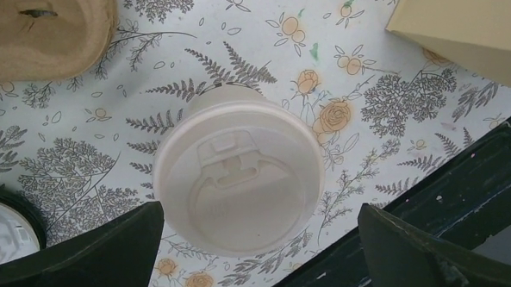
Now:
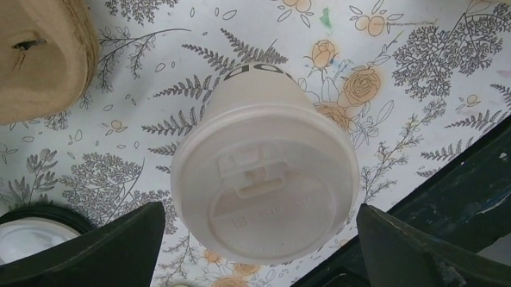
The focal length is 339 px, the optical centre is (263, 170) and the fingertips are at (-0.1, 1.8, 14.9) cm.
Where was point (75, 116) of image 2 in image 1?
[59, 97]
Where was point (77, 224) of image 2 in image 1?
[29, 212]
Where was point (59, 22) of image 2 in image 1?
out of view
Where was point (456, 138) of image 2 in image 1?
[405, 175]
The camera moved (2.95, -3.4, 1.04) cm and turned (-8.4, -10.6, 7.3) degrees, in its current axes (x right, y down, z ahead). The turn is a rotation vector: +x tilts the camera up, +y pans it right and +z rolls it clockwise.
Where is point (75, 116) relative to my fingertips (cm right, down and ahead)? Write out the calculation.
In image 1: (59, 97)
Lens distortion: small
With the camera's turn undone = (59, 97) rotated by (8.4, 10.6, -7.3) degrees = (121, 74)
Disparity in x = 121 - 75 = 46 px
Pixels from centre = 121 - 263 = -142 px
Depth = (focal length * move right - pixels from centre * move ahead) / disparity = (339 * 2.95 - (-142) * 1.04) / 46 = (1000.05 - (-147.68)) / 46 = 1147.73 / 46 = 25.0 cm
Right of the camera = (x - centre x) * depth / focal length = (75 - 263) * 25.0 / 339 = -13.9 cm
Down from the camera = (y - centre y) * depth / focal length = (116 - 170) * 25.0 / 339 = -4.0 cm
Offset = (right, down, depth) - fingertips = (-13.9, -4.0, 25.0) - (-0.1, 1.8, 14.9) = (-13.8, -5.8, 10.1) cm
Between the fingers? no
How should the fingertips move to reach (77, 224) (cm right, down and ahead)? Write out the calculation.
In image 1: (29, 212)
Lens distortion: small
With the camera's turn undone = (29, 212) rotated by (8.4, 10.6, -7.3) degrees = (117, 183)
Disparity in y = 183 - 224 = -41 px
Pixels from centre = 183 - 170 = 13 px
Depth = (focal length * move down - pixels from centre * move ahead) / disparity = (339 * (-3.4) - 13 * 1.04) / (-41) = (-1152.6 - 13.52) / (-41) = -1166.12 / (-41) = 28.4 cm
Right of the camera: about -15.9 cm
Down from the camera: about 4.6 cm
Offset = (right, down, depth) - fingertips = (-15.9, 4.6, 28.4) - (-0.1, 1.8, 14.9) = (-15.8, 2.8, 13.5) cm
Between the fingers? no
